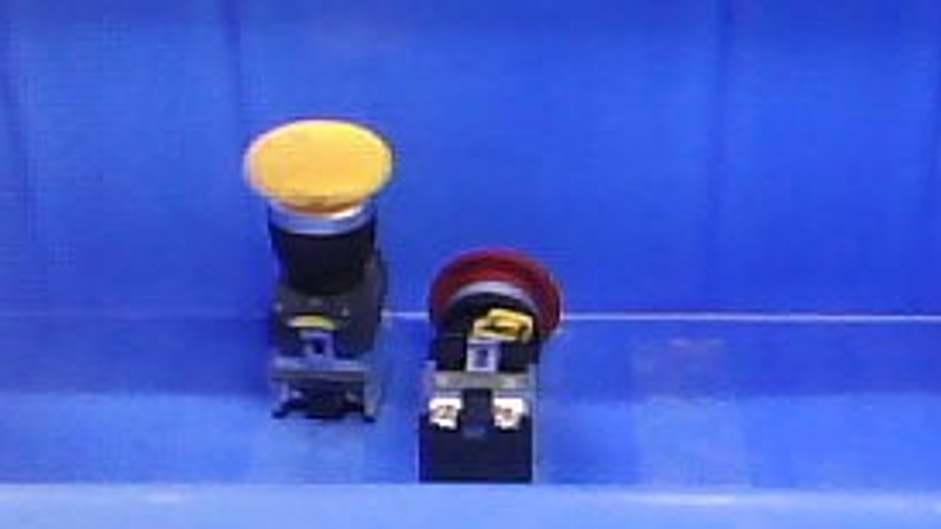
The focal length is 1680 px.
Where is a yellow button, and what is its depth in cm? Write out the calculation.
Location: (307, 163)
Edges: (245, 166), (389, 166)
Size in the image = 389 − 245 = 144 px
True size ≈ 3.6 cm
Distance = focal length × true size / size in the image = 1680 × 3.6 / 144 = 42.0 cm
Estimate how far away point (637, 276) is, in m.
0.49
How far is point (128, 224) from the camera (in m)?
0.48
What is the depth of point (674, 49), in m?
0.46
